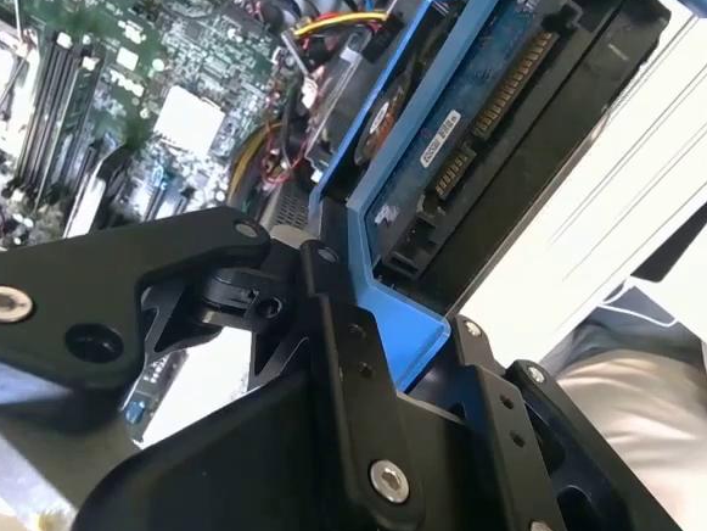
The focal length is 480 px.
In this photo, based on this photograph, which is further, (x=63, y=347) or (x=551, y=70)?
(x=551, y=70)

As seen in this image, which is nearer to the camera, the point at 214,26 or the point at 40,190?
the point at 214,26

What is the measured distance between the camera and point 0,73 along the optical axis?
1.232ft

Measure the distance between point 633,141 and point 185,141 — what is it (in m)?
0.394

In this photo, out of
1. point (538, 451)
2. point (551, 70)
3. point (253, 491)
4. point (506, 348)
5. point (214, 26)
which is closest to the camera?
point (253, 491)

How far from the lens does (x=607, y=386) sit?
0.814 m

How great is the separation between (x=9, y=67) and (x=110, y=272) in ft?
1.331

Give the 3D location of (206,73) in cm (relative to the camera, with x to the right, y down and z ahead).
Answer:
(-11.6, -15.1, 37.7)

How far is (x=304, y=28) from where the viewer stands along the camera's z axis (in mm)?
230

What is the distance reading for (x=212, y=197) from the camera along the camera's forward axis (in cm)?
43.1

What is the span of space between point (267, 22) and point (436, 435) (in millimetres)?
357

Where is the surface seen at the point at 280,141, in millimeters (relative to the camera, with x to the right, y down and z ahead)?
(-51, -86, 336)

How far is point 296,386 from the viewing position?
3.19 inches

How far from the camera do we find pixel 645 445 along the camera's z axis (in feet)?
2.456

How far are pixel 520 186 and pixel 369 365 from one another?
5.9 centimetres

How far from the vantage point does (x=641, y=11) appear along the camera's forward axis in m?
0.100

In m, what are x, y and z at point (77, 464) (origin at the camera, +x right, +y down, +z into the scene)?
(-0.035, 0.025, 0.061)

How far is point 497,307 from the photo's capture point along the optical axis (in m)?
0.522

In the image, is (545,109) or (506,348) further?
(506,348)

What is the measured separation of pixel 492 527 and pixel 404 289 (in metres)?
0.065

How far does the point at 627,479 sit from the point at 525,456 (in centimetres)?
2.7

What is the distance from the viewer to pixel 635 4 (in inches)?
3.92

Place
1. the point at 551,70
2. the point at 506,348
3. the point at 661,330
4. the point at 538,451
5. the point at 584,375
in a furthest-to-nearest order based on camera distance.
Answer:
the point at 584,375 → the point at 661,330 → the point at 506,348 → the point at 551,70 → the point at 538,451
